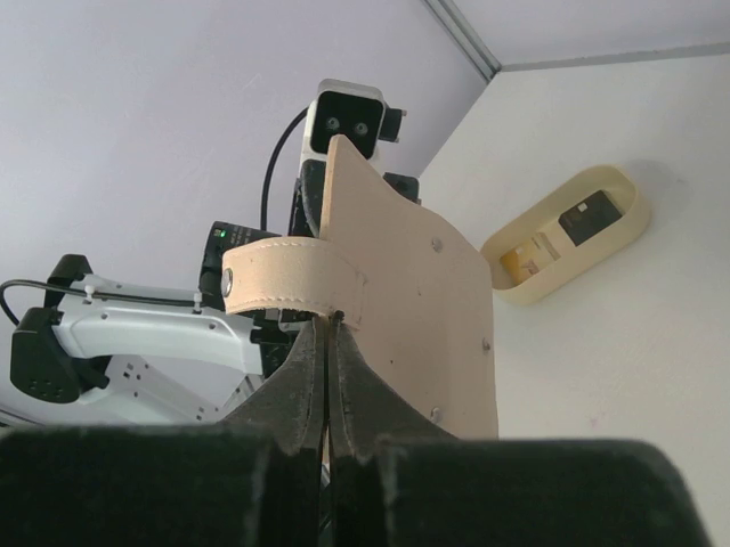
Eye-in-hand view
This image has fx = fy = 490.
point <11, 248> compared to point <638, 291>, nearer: point <638, 291>
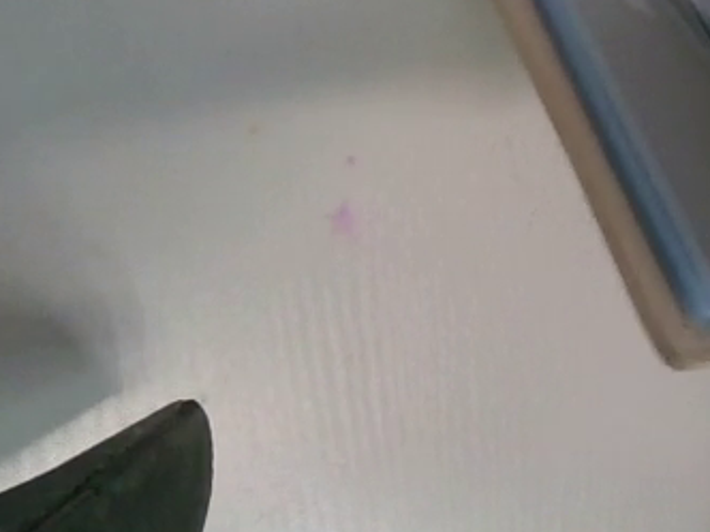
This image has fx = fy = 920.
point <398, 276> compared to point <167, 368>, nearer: point <167, 368>
